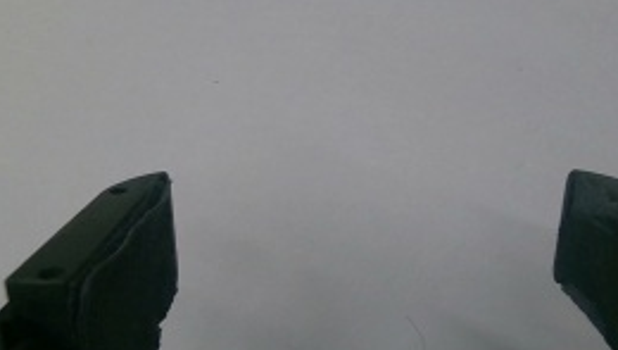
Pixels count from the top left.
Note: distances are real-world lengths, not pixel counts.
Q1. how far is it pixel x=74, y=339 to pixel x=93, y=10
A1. 18.6 centimetres.

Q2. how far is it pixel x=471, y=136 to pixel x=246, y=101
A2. 7.4 centimetres.

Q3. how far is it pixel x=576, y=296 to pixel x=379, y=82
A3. 10.2 centimetres.

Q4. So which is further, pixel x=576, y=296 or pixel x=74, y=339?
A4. Pixel x=576, y=296.

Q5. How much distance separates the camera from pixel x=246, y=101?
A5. 17.3 centimetres.

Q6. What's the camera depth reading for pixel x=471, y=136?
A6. 15.3 centimetres.

